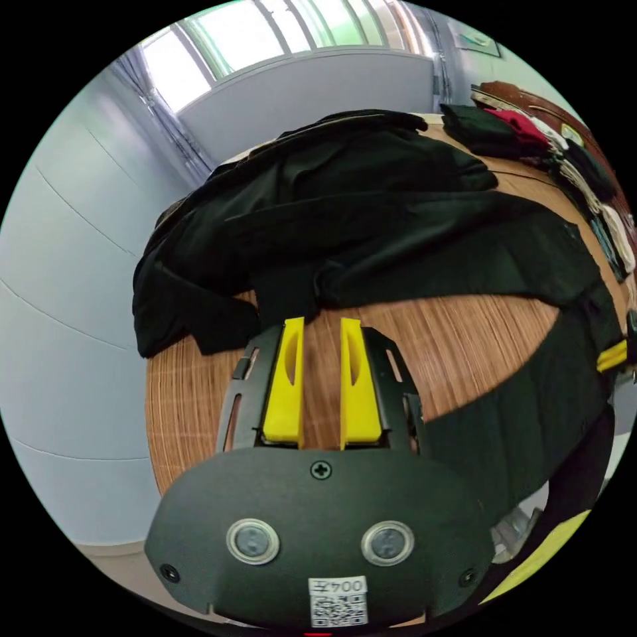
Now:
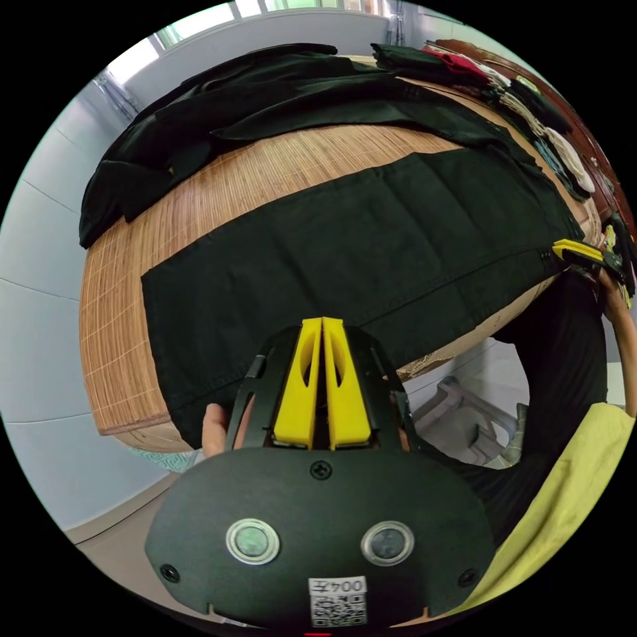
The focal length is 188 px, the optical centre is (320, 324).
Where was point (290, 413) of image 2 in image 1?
moved
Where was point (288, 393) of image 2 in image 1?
moved
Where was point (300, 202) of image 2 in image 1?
[425, 433]
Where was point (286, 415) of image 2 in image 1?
moved
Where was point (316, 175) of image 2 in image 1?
[441, 393]
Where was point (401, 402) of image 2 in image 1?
on the gripper
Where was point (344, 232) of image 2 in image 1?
[454, 468]
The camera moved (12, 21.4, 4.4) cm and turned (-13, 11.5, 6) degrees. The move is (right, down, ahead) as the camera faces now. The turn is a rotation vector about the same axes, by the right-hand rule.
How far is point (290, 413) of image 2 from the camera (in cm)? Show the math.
Match in image 1: it moved, so can't triangulate
Depth by eye: about 6.7 cm
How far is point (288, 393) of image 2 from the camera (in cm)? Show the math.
Match in image 1: it moved, so can't triangulate
Depth by eye: about 7.4 cm
